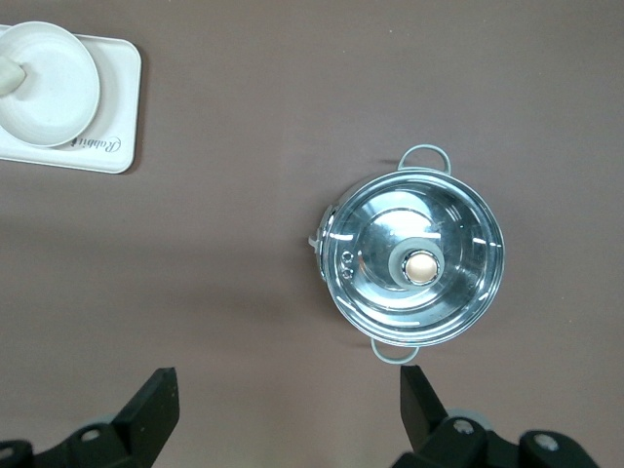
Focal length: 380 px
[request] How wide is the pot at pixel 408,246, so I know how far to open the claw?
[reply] 23.8 cm
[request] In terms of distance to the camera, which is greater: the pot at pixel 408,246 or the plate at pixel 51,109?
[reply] The plate
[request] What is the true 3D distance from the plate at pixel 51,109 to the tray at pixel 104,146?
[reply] 11.2 cm
